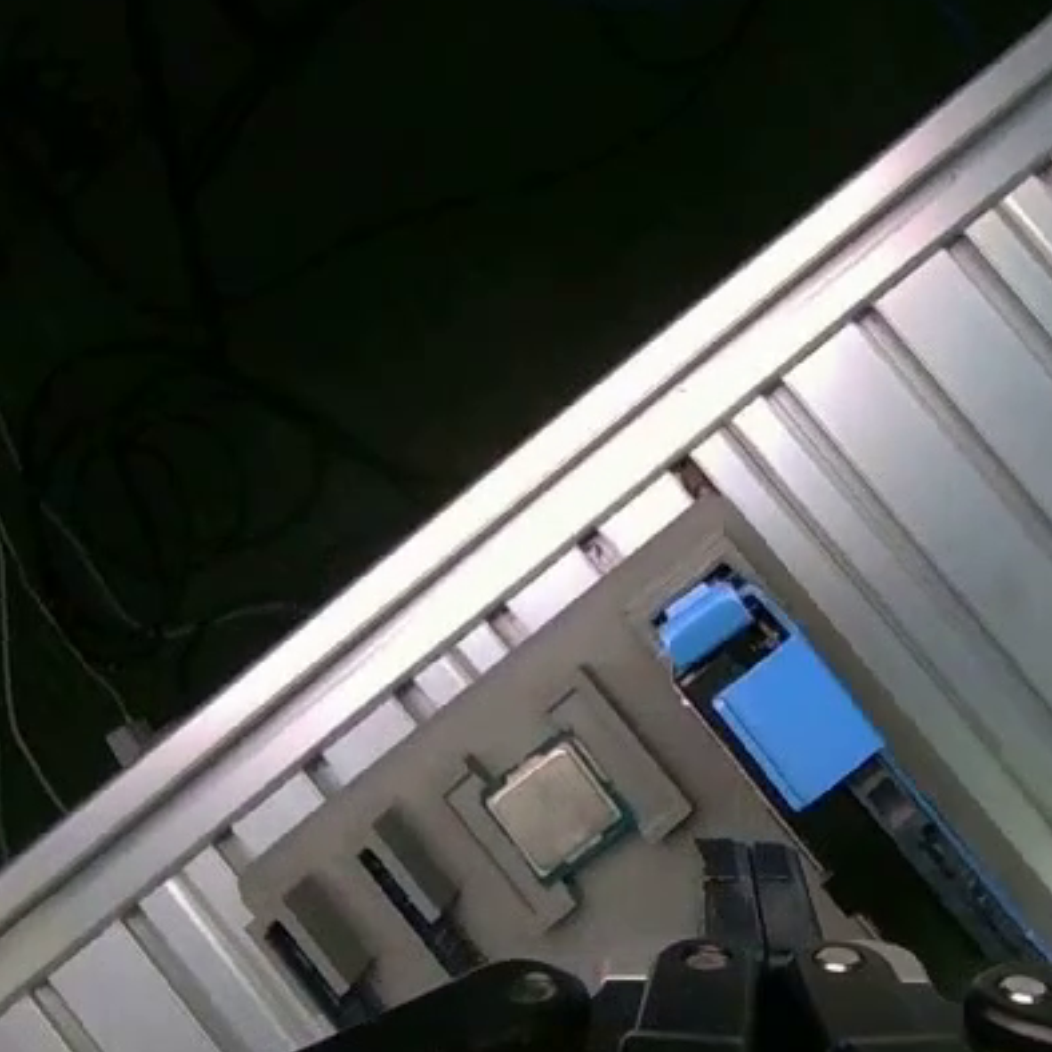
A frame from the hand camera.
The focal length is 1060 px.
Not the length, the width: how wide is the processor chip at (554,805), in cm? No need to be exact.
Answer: Around 3 cm across.
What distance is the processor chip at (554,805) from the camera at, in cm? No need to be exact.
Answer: It's about 33 cm away.
